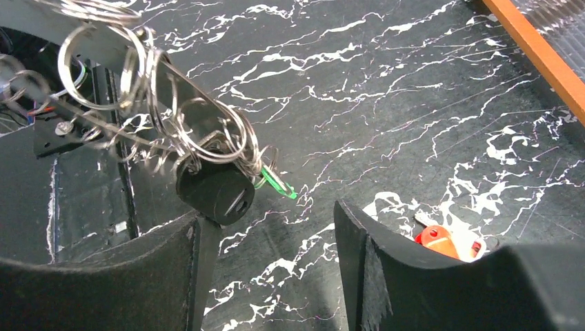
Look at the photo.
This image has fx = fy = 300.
Camera distance of the surface at 152,309? Reply in plain English.

The surface at 152,309 sits about 6.6 cm away.

does the surface at 217,296 sit further than 60 cm away from the lens

no

is the surface at 480,145 closer than 20 cm to the camera

no

Can you tell how far the surface at 41,69 is from the camera? Reply in plain English.

30.9 cm, roughly.

Which is closer to the camera if you compare the surface at 453,315 and the surface at 288,232? Reply in plain English.

The surface at 453,315 sits closer.

Length of the straight line joining the surface at 480,145 and the surface at 152,309? Reply in plain English.

About 28.9 cm, straight-line.

